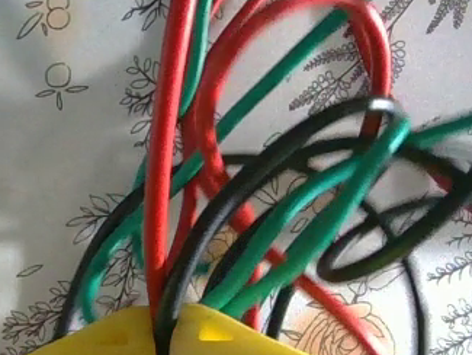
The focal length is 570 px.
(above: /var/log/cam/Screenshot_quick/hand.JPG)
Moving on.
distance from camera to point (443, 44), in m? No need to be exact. about 0.15m
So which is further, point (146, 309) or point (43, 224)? point (43, 224)
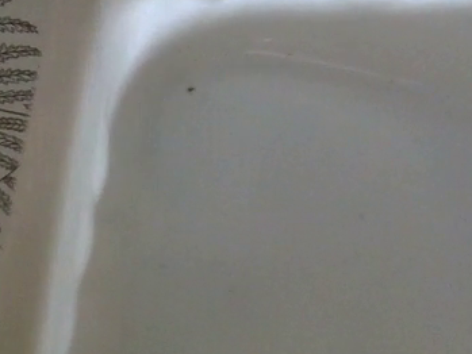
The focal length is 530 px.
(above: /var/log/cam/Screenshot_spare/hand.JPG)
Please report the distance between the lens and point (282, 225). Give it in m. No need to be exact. about 0.14m
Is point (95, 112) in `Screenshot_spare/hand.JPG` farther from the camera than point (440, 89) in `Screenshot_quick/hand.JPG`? no
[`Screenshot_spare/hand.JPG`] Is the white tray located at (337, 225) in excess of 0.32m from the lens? no
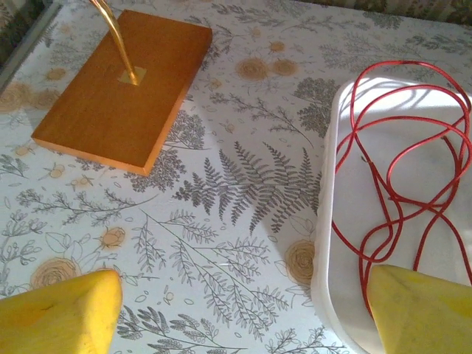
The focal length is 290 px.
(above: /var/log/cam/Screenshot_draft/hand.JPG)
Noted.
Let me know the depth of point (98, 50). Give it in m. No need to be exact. about 0.33m
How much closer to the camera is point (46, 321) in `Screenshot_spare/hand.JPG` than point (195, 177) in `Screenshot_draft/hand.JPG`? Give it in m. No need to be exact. 0.17m
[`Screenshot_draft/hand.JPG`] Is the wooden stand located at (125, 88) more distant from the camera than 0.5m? no
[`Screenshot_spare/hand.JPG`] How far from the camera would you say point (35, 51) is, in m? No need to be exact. about 0.13m
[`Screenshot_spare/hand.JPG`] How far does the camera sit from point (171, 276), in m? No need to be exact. about 0.13m
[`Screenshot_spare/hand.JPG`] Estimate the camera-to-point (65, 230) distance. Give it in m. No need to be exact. about 0.12m
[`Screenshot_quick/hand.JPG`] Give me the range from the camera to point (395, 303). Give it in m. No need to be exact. about 0.15m
